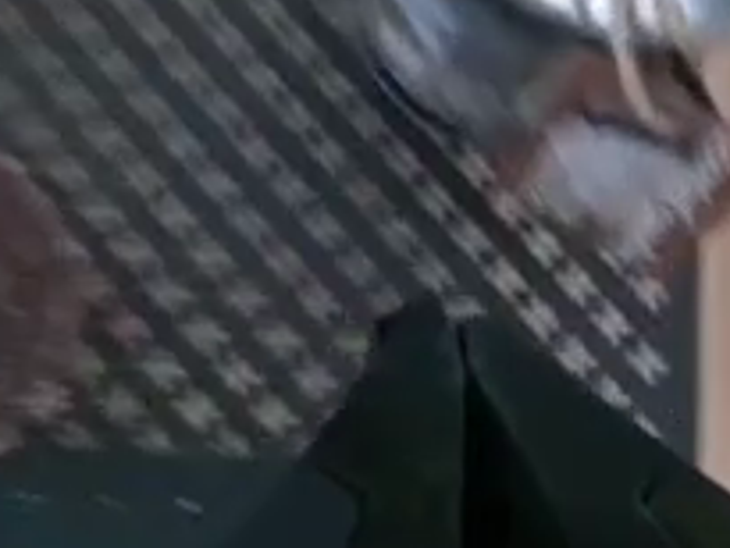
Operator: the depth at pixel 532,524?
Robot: 7.4 centimeters.
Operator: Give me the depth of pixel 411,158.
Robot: Around 25.3 centimeters.
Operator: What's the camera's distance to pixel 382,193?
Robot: Pixel 382,193 sits about 25.2 centimeters away.
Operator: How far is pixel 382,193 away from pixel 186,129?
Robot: Close to 4.5 centimeters.
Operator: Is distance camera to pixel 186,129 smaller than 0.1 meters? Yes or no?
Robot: no
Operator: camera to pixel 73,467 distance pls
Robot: That's 23.9 centimeters.
